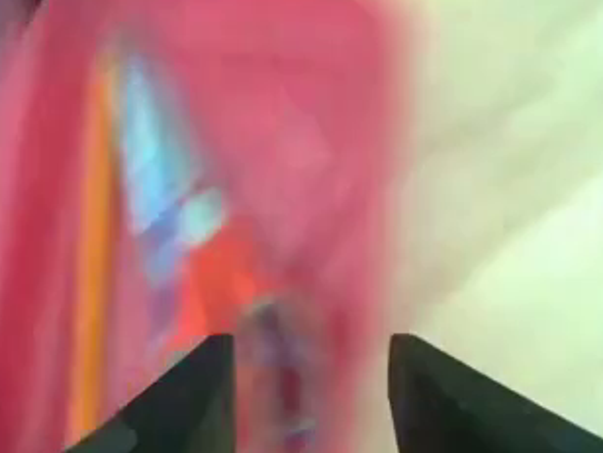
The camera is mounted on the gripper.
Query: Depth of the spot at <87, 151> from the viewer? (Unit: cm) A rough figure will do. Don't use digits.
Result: Twenty-six centimetres
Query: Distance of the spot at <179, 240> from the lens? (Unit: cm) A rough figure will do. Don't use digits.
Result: Twenty-four centimetres
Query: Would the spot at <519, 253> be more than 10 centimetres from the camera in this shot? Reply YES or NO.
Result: YES
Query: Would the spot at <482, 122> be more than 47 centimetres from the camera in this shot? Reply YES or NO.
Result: NO
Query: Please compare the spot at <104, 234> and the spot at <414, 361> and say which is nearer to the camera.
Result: The spot at <414, 361>
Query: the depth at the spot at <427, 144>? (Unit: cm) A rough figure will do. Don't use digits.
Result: Twenty-five centimetres
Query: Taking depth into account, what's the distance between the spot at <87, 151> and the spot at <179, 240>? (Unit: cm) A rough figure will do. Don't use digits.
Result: Six centimetres
